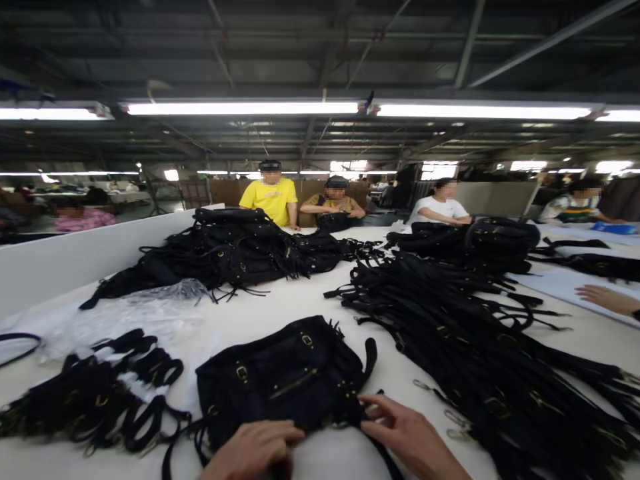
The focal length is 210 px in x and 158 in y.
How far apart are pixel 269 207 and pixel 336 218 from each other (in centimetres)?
58.7

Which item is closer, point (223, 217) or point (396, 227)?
point (223, 217)

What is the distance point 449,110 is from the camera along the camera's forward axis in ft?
3.949

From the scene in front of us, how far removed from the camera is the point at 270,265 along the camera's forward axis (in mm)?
903

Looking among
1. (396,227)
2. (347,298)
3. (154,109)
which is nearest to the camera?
(347,298)

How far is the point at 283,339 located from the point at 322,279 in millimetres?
463

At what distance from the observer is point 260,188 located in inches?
67.89

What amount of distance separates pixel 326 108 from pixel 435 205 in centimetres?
152.6

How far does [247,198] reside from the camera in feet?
5.890

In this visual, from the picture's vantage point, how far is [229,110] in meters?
1.021

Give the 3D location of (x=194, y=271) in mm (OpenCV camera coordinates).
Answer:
(-502, 167, 810)

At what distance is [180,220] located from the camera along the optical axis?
3.631ft

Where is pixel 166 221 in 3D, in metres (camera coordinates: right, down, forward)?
(-0.815, -0.133, 1.057)

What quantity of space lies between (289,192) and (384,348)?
5.104 ft

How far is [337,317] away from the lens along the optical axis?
2.228 feet

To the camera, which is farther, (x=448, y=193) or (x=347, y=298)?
(x=448, y=193)

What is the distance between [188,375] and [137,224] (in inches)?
35.97

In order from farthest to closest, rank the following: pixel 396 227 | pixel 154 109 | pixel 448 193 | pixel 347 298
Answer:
pixel 448 193, pixel 396 227, pixel 154 109, pixel 347 298

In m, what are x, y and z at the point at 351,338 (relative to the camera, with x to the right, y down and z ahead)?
(0.083, 0.354, 0.593)

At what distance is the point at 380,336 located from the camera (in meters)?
0.610

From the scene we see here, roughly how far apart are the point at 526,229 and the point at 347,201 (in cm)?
114.1

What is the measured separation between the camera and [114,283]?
0.730 meters
